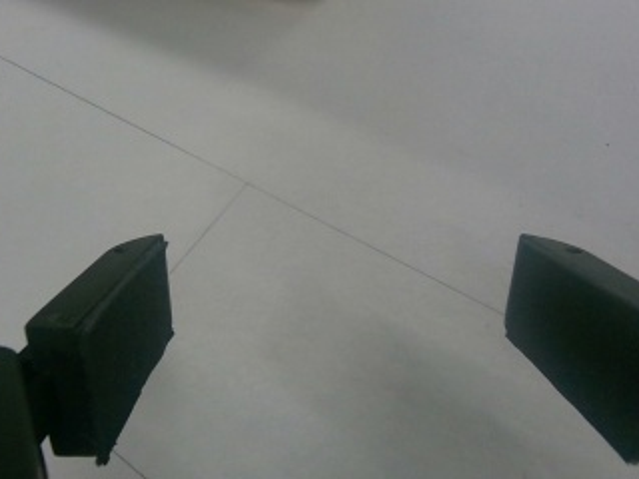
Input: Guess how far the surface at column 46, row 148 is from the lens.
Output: The surface at column 46, row 148 sits about 16.8 cm away.
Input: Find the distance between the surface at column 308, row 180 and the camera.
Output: That's 16.3 cm.
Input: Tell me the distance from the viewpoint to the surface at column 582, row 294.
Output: 7.7 cm.
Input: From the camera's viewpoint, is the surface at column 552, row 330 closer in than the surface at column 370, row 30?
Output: yes
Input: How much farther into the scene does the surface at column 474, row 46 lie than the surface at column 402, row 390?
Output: Something like 7.8 cm.
